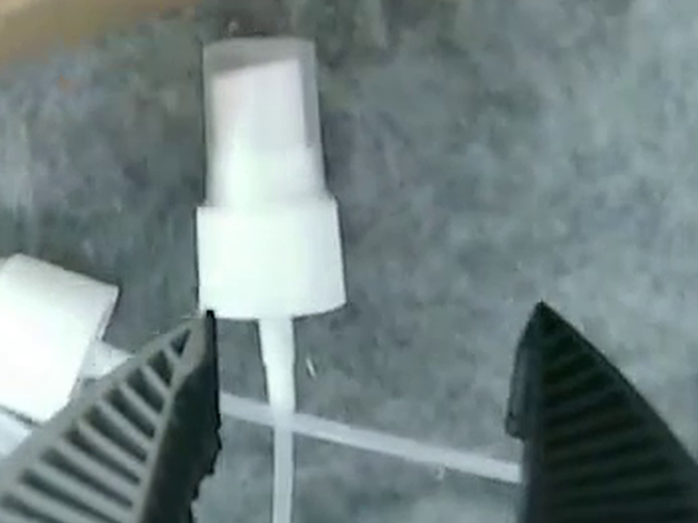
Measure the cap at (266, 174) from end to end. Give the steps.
True span ~ 4.3 cm
Edge pixels: (260, 41), (273, 317)
Span in the image = sqrt((273 - 260)**2 + (317 - 41)**2) = 276 px
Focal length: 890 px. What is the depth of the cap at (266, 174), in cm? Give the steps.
Depth = focal length * true span / span in the image = 890 * 4.3 / 276 = 13.9 cm
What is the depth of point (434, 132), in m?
0.148
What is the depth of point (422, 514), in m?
0.153
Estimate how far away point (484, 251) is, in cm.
15.0
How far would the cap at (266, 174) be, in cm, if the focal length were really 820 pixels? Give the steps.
Depth = focal length * true span / span in the image = 820 * 4.3 / 276 = 12.8 cm
